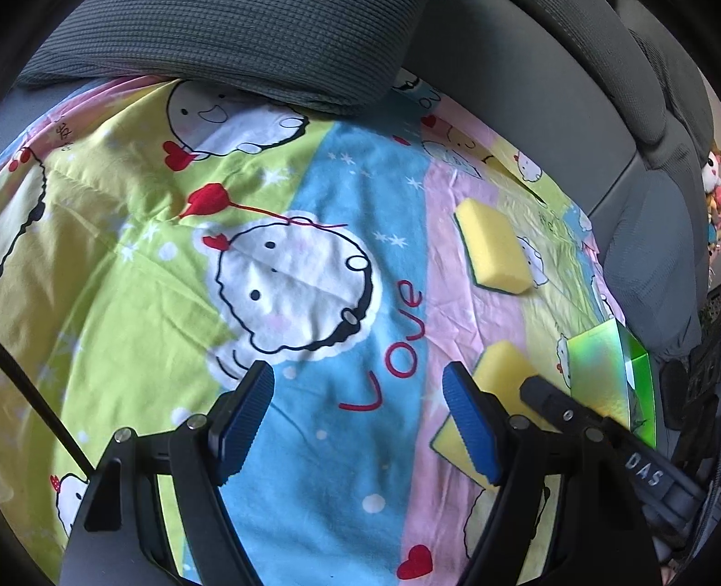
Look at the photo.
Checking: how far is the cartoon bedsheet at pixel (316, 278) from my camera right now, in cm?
16.9 cm

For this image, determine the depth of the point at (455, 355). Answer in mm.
184 mm

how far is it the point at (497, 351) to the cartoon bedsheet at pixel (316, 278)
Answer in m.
0.128 m

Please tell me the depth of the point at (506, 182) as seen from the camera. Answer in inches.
16.1 in

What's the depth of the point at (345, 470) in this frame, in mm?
124 mm

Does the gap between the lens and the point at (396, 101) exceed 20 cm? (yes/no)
yes

